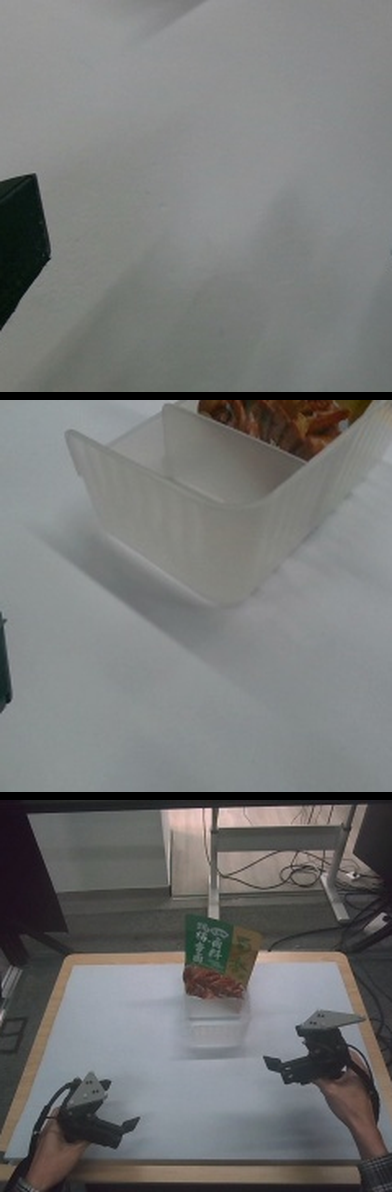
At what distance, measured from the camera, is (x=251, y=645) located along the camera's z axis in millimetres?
240

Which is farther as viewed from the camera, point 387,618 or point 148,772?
point 387,618

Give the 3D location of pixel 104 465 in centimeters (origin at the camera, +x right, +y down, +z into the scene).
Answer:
(-5.1, -7.2, 21.6)

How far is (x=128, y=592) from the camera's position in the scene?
26.5 centimetres

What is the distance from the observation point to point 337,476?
25.1cm

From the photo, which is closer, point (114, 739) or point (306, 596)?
point (114, 739)

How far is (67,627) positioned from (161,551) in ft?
0.250

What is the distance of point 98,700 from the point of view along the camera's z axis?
0.219 metres

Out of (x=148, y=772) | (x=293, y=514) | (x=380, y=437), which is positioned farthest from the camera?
(x=380, y=437)

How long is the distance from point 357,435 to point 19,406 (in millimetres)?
354

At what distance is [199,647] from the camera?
9.44 inches

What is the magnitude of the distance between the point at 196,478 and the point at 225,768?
0.702 ft

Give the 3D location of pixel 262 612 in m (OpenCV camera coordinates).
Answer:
(0.041, 0.010, 0.255)

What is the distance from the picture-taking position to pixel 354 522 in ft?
0.990

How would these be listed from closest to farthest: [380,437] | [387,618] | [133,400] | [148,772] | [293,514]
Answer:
[148,772]
[293,514]
[387,618]
[380,437]
[133,400]

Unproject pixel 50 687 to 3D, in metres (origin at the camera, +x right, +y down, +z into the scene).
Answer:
(-0.084, 0.053, 0.224)

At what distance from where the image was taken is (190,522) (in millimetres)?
199

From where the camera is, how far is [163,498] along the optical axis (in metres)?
0.201

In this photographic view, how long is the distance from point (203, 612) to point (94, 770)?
0.111m

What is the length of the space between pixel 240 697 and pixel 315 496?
123mm

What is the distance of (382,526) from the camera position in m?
0.300

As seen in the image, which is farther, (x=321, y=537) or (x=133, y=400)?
(x=133, y=400)

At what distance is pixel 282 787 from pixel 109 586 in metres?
0.158
